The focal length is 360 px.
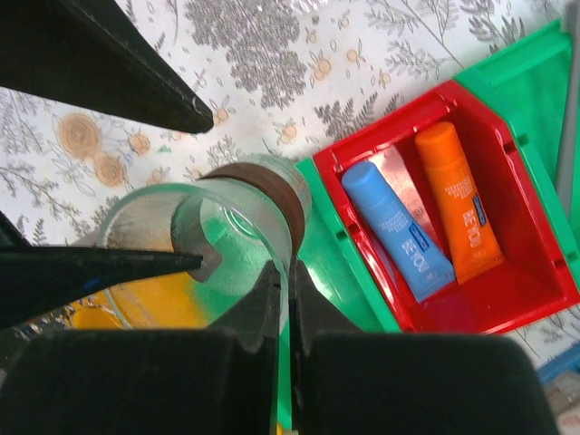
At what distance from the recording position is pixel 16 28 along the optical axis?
0.273 ft

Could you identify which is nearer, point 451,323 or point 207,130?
point 207,130

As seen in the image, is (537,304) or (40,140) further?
(40,140)

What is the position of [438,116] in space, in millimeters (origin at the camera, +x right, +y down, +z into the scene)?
(108, -76, 258)

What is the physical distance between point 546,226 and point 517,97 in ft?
0.39

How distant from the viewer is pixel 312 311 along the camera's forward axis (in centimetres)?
9.1

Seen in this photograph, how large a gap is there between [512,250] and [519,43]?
0.16m

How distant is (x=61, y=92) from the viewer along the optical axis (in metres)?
0.11

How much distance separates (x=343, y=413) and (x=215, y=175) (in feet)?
0.50

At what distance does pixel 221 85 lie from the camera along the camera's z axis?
30.5cm

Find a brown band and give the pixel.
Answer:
(279,192)

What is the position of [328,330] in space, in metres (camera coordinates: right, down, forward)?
(0.008, 0.023, 0.077)

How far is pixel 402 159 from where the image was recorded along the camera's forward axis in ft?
0.99

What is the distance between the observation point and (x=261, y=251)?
18.7 centimetres

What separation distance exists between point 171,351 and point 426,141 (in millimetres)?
252

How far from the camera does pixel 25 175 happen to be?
333 mm

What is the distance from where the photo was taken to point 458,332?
0.27 metres

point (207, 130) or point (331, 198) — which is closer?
point (207, 130)
